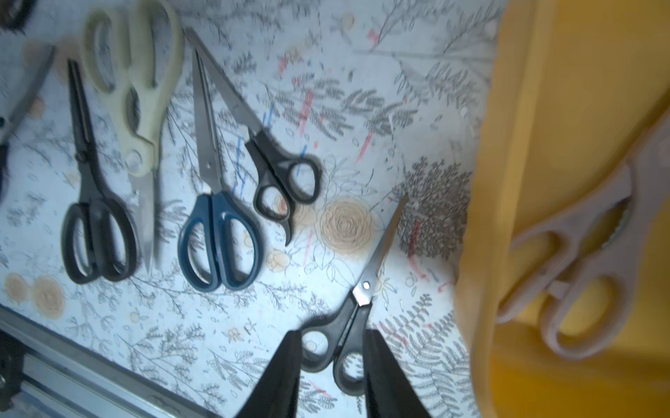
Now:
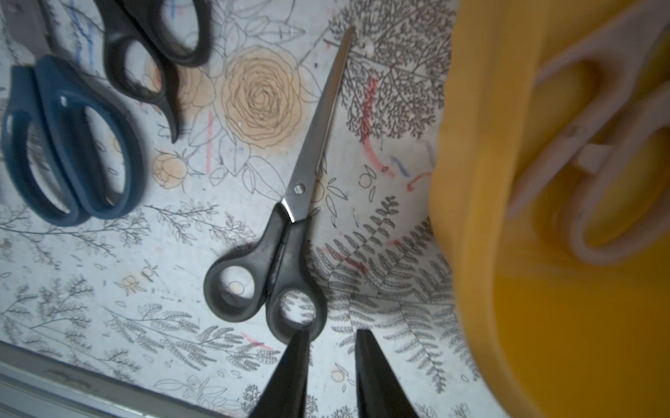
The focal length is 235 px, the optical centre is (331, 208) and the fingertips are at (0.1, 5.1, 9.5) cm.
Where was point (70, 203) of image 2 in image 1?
[213, 277]
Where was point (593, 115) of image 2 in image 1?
[555, 263]
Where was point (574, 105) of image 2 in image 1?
[545, 254]
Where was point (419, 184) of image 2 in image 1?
[446, 288]
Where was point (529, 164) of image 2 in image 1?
[517, 287]
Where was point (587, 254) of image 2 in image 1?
[560, 351]
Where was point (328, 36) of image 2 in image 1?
[391, 195]
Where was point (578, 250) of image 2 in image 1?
[553, 348]
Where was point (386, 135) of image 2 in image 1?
[424, 255]
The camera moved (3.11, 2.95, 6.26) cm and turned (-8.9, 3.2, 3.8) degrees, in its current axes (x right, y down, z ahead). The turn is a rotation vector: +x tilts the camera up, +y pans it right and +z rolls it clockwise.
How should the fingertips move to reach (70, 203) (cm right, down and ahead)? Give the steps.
Match in image 1: (213, 277)
Lens distortion: small
Without the rotation = (213, 277) rotated by (8.9, -3.2, -3.8) degrees = (204, 248)
Disparity in x = 204 - 70 = 134 px
Pixels from centre = 204 - 331 = -127 px
Depth = (focal length * move right - pixels from centre * move ahead) / disparity = (235 * 3.11 - (-127) * 6.26) / 134 = (730.85 - (-795.02)) / 134 = 1525.87 / 134 = 11.4 cm
Right of the camera = (x - centre x) * depth / focal length = (70 - 331) * 11.4 / 235 = -12.7 cm
Down from the camera = (y - centre y) * depth / focal length = (203 - 208) * 11.4 / 235 = -0.2 cm
Offset = (right, down, depth) - fingertips = (-12.7, -0.2, 11.4) - (0.1, 5.1, 9.5) = (-12.8, -5.3, 1.9) cm
Between the fingers? no
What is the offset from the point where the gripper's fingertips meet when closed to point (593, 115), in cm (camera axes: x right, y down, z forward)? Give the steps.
Match in image 1: (555, 263)
Lens distortion: small, but non-square pixels can throw off triangulation
Depth by eye ≈ 7.9 cm
Right of the camera ≈ 8.8 cm
Down from the camera ≈ -2.9 cm
Offset = (right, down, depth) - fingertips = (8.8, -2.9, 7.9) - (0.1, 5.1, 9.5) = (8.7, -8.0, -1.6) cm
Between the fingers? no
